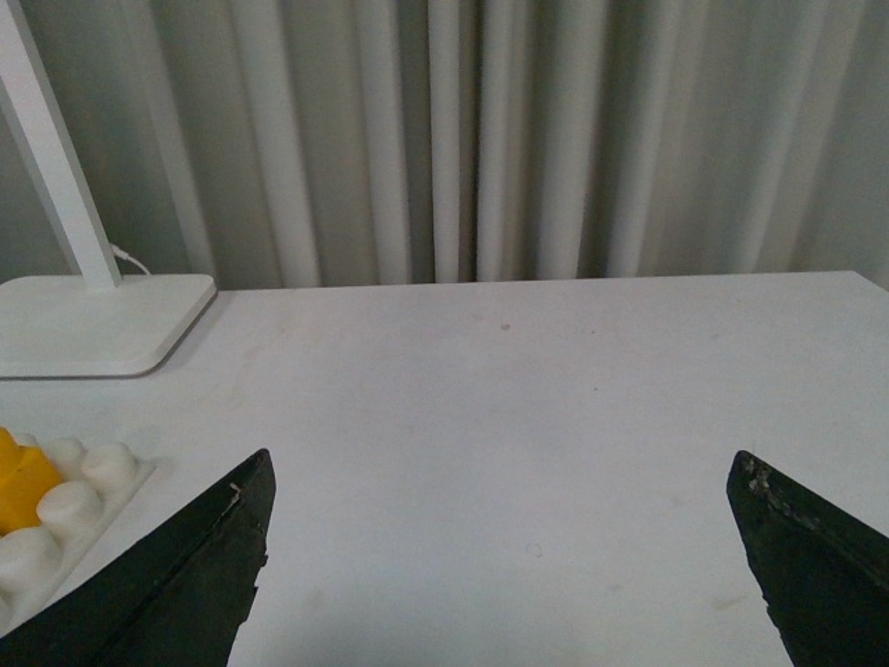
Am I to the right of the yellow block, meaning I should slide left?

Yes.

Is the yellow block higher or lower than the gripper's aim point in the wrist camera, and by what distance, in cm?

Down: 14.3 cm.

How far forward of the tool tip is the yellow block, along the tool axis, in cm?

14.4 cm.

